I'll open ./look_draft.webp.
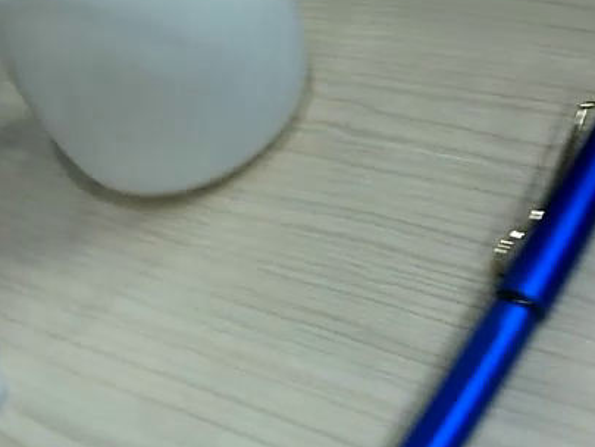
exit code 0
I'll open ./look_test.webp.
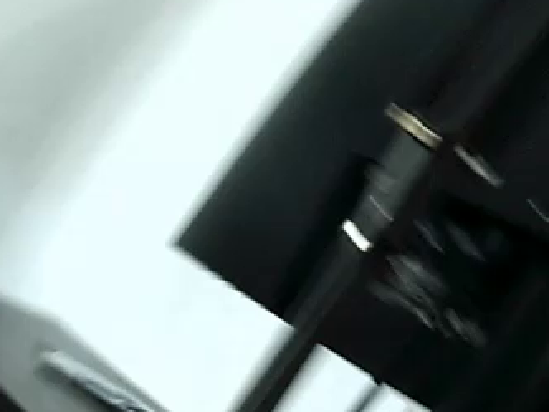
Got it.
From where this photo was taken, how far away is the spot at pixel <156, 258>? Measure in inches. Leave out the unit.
33.1
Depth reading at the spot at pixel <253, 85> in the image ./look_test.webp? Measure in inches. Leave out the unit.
33.9
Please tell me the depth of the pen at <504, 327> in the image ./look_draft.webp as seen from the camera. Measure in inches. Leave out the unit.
7.0
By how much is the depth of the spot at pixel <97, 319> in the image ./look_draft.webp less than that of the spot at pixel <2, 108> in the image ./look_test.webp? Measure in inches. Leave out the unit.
18.3
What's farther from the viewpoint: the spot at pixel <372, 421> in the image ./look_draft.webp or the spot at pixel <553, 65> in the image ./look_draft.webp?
spot at pixel <553, 65> in the image ./look_draft.webp
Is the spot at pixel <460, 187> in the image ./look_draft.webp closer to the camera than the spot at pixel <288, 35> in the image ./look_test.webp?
Yes.
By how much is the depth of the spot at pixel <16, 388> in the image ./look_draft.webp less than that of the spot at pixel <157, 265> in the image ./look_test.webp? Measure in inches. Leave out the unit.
24.7
